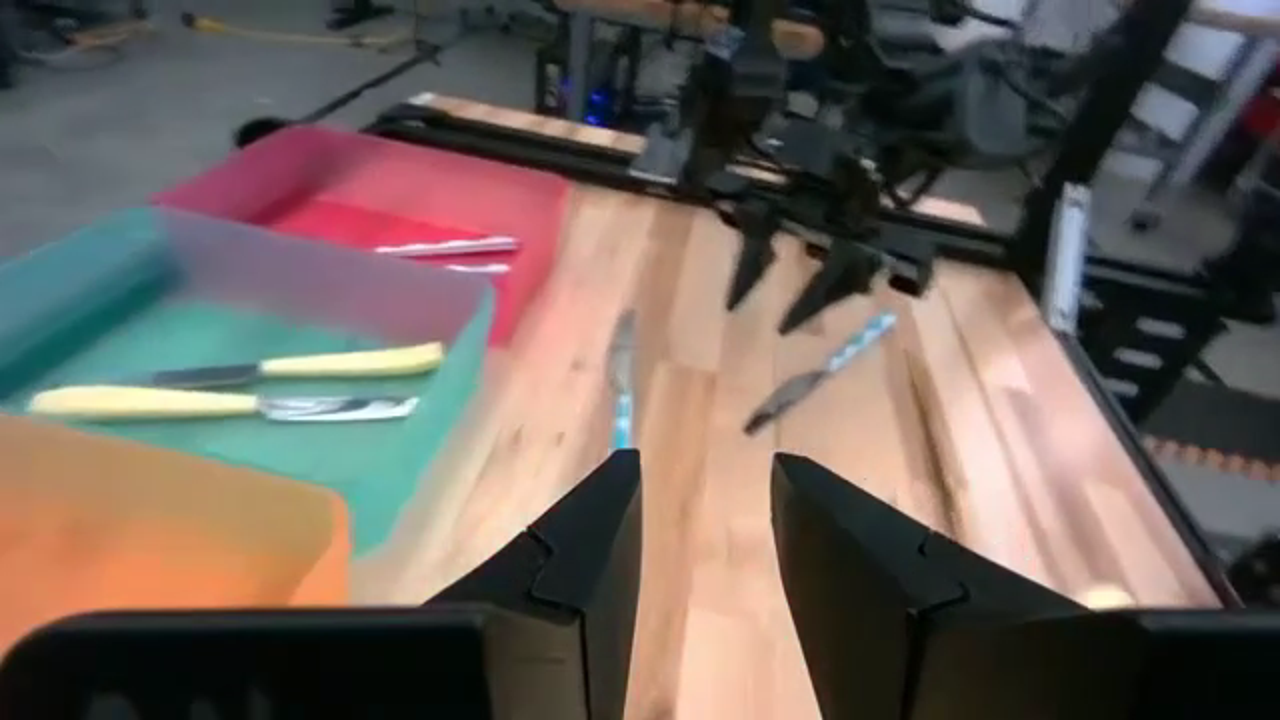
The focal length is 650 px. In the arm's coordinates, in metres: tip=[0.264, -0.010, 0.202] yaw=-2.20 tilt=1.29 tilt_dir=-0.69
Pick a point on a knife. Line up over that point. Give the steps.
Knife: at (87, 401)
Where the gripper would land: below the picture
Error right in the picture ≈ -0.287 m
Error up in the picture ≈ 0.194 m
Picture right, in the arm's axes = (cos(yaw), sin(yaw)) = (cos(-2.20), sin(-2.20)) = (-0.589, -0.808)
Picture up, in the arm's axes = (-sin(yaw), cos(yaw)) = (0.808, -0.589)
Move = error right × picture right + error up × picture up = -0.287 × (-0.589, -0.808) + 0.194 × (0.808, -0.589) = (0.326, 0.118) m
Target = tip + move = (0.264, -0.010) + (0.326, 0.118) = (0.590, 0.108) m
Length of the move = √(0.326² + 0.118²) = 0.347 m
Lined up already (within 0.02 m)? 0.347 ≥ 0.02, so no
